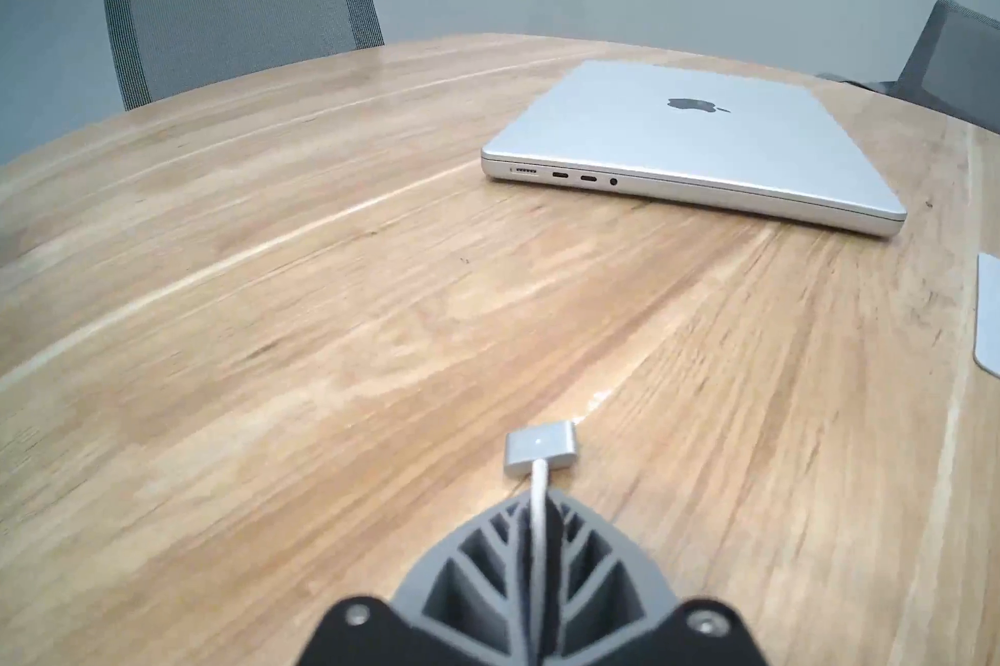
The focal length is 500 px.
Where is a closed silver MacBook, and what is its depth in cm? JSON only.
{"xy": [696, 132], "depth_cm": 29.4}
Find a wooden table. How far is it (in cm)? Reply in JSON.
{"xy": [238, 345], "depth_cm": 16.5}
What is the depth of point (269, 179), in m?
0.28
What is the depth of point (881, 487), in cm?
12.3
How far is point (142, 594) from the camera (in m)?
0.10
